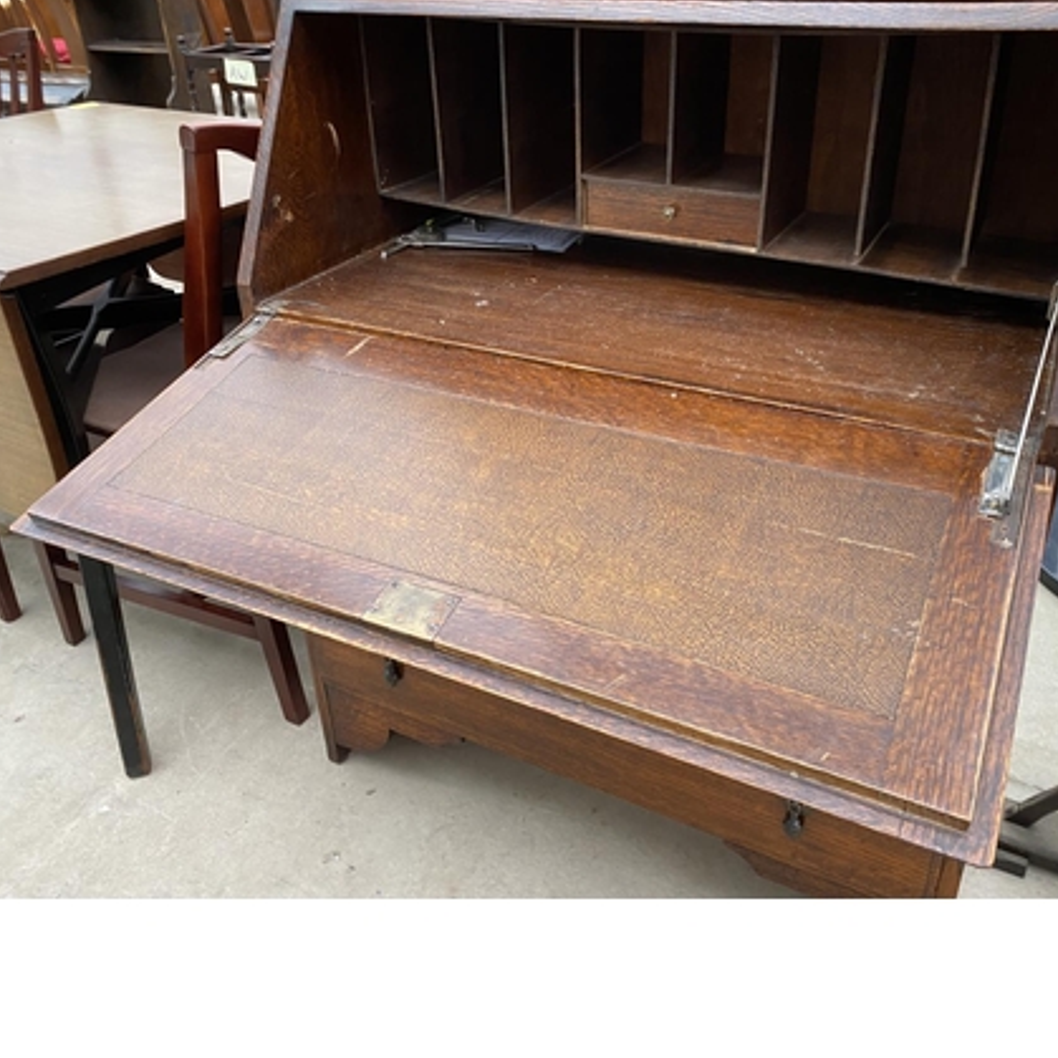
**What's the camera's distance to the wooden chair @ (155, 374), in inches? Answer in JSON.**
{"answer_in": 72.2}

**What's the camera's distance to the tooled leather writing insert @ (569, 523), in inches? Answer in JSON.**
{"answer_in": 44.8}

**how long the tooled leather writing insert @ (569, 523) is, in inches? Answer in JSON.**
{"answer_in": 25.9}

